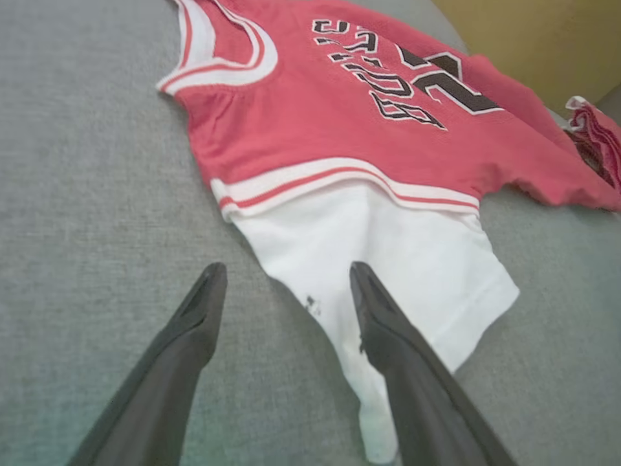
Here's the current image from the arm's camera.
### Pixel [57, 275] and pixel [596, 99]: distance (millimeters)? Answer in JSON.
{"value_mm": 1063}

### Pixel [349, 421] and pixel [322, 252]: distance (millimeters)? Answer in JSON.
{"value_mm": 68}

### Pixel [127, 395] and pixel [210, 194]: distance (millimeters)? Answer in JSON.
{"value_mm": 97}

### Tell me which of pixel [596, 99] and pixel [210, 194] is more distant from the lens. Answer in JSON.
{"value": "pixel [596, 99]"}

